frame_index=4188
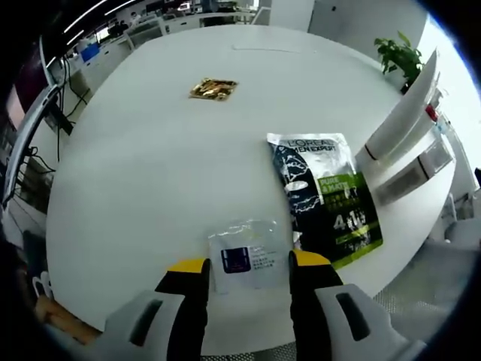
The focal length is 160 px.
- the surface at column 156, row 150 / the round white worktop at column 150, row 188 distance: 49 mm
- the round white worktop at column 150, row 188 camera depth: 148 mm
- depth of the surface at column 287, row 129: 188 mm
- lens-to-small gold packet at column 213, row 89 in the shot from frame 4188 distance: 223 mm
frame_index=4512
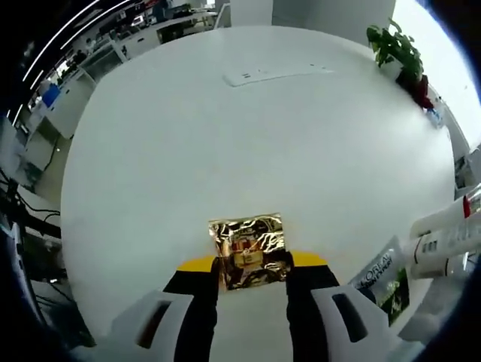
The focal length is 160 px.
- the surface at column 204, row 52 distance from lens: 345 mm
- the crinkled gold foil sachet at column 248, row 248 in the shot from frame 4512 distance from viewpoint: 116 mm
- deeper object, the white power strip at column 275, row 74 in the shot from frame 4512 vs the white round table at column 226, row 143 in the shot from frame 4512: the white power strip
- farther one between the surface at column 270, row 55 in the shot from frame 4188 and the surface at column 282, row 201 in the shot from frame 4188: the surface at column 270, row 55 in the shot from frame 4188
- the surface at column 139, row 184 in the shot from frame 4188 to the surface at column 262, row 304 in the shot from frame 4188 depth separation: 44 mm
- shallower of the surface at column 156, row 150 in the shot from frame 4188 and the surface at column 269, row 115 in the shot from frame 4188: the surface at column 156, row 150 in the shot from frame 4188
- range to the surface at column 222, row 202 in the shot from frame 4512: 168 mm
